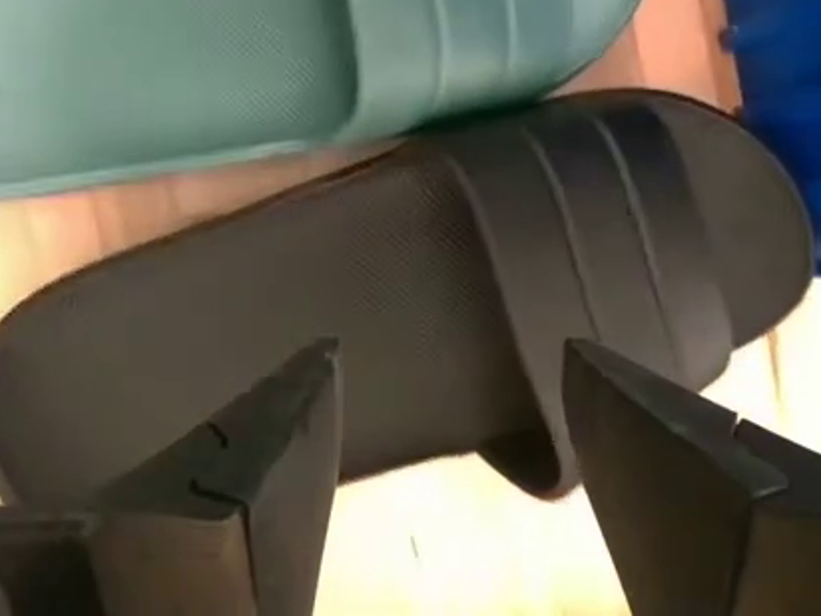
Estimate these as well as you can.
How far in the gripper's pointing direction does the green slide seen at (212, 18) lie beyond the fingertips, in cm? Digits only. 10.7
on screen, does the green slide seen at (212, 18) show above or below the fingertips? above
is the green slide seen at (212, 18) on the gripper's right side no
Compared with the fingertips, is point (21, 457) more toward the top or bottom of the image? bottom
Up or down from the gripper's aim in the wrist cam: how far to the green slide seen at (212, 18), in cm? 5.4 up
